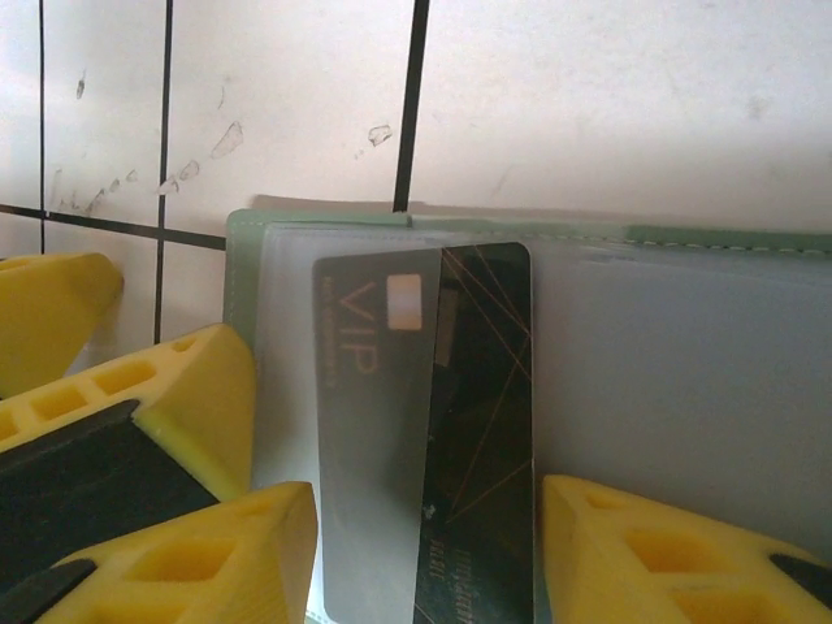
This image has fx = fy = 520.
> How far does the arm still need to advance before the fingertips are even with the thin black rectangular credit card located at x=488, y=416?
0.4in
> Where is the thin black rectangular credit card located at x=488, y=416 vertically relative to where my hand is pointing, in the wrist camera image?
0.5in up
> does the tool need to go right to center on the thin black rectangular credit card located at x=488, y=416
A) No B) Yes
B
